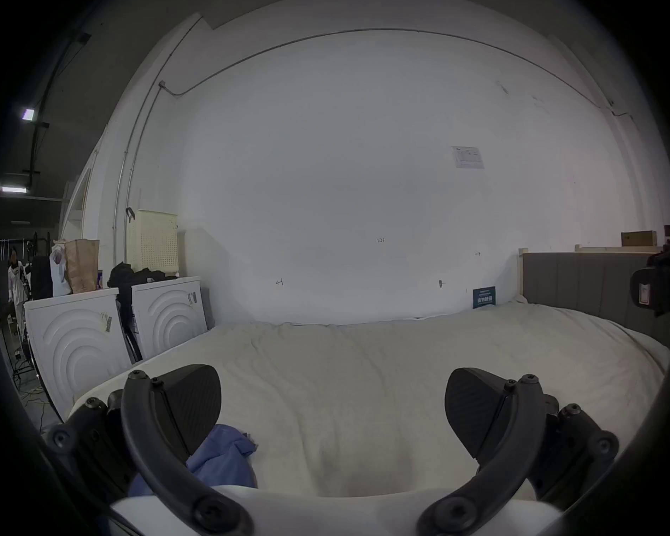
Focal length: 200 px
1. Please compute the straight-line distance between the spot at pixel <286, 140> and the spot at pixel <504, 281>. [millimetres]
1750
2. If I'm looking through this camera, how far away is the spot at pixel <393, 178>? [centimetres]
110.2
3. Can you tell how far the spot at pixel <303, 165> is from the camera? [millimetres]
1185
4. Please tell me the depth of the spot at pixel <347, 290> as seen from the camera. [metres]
1.172
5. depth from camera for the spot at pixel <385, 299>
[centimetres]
113.9
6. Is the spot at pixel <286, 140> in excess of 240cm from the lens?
No.
